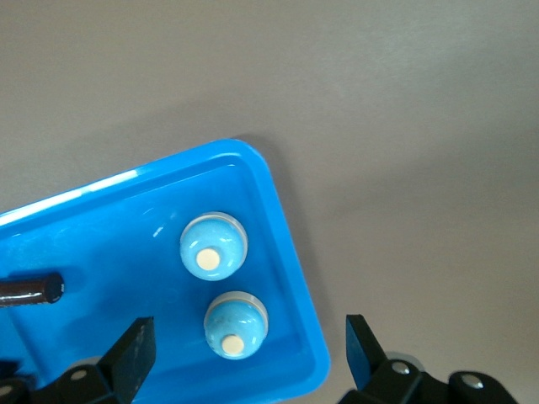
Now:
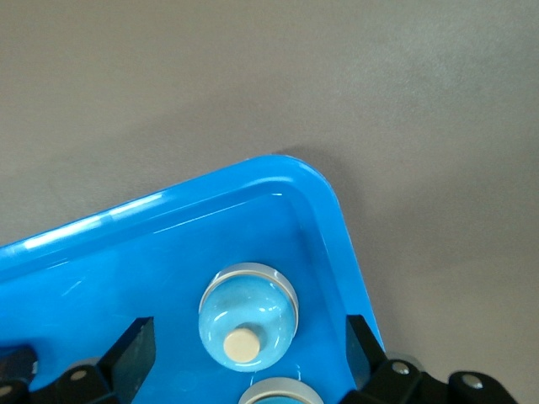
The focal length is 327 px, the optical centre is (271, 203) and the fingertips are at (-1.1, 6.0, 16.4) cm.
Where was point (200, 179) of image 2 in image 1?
[180, 154]
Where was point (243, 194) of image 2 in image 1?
[209, 164]
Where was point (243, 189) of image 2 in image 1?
[209, 161]
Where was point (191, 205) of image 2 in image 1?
[173, 172]
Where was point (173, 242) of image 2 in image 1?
[161, 198]
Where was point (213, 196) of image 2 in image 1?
[188, 165]
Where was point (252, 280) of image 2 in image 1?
[216, 221]
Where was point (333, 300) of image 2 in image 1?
[270, 237]
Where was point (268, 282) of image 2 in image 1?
[227, 224]
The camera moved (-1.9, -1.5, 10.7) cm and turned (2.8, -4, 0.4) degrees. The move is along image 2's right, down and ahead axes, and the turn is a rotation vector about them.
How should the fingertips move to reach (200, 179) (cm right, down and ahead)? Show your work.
Match in image 1: (180, 154)
Lens distortion: small
Without the rotation = (180, 154) rotated by (-2.8, 4, -0.4) degrees = (204, 171)
Parallax in y = 171 - 179 = -8 px, too small to triangulate
Depth by eye: about 17.4 cm
Right of the camera = (x - centre x) * depth / focal length = (200 - 271) * 17.4 / 327 = -3.8 cm
Down from the camera = (y - centre y) * depth / focal length = (179 - 203) * 17.4 / 327 = -1.3 cm
Offset = (right, down, depth) - fingertips = (-3.8, -1.3, 17.4) - (-1.1, 6.0, 16.4) = (-2.7, -7.3, 1.0) cm
Would closing now pinch that exact spot? no
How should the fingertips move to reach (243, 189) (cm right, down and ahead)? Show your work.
Match in image 1: (209, 161)
Lens distortion: small
Without the rotation = (209, 161) rotated by (-2.8, 4, -0.4) degrees = (232, 178)
Parallax in x = 232 - 243 = -11 px
Pixels from centre = 232 - 271 = -39 px
Depth = (focal length * move right - pixels from centre * move ahead) / parallax = (327 * (-1.9) - (-39) * 10.7) / (-11) = (-621.3 - (-417.3)) / (-11) = -204 / (-11) = 18.5 cm
Right of the camera = (x - centre x) * depth / focal length = (243 - 271) * 18.5 / 327 = -1.6 cm
Down from the camera = (y - centre y) * depth / focal length = (189 - 203) * 18.5 / 327 = -0.8 cm
Offset = (right, down, depth) - fingertips = (-1.6, -0.8, 18.5) - (-1.1, 6.0, 16.4) = (-0.5, -6.8, 2.1) cm
Would closing now pinch that exact spot? no
